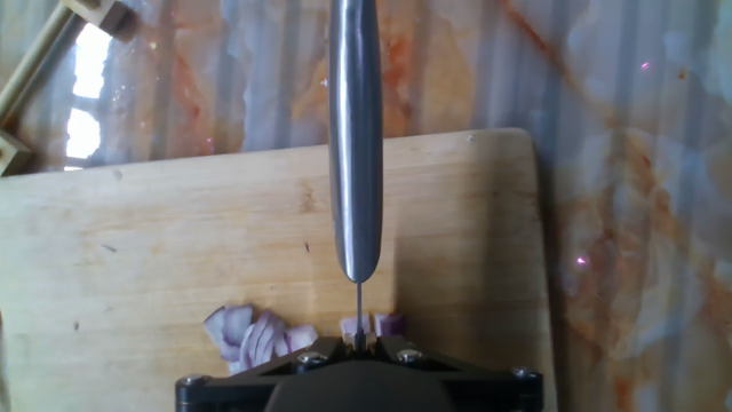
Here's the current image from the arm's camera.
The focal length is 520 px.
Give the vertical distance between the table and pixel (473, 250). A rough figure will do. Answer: 0.02 m.
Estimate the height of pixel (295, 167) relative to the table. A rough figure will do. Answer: 0.02 m.
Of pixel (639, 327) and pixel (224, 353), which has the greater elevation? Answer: Pixel (224, 353).
